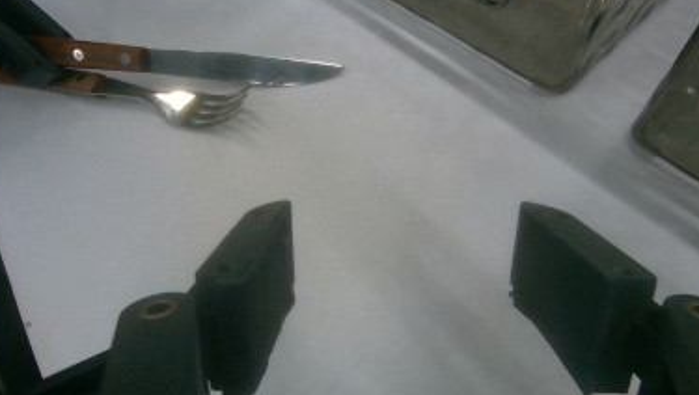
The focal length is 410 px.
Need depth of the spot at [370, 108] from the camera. 7.8 inches.
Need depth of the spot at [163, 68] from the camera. 8.6 inches.
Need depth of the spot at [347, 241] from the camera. 6.6 inches.
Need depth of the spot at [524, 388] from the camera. 5.2 inches.
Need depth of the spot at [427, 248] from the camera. 6.3 inches.
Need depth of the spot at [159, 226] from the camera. 7.5 inches.
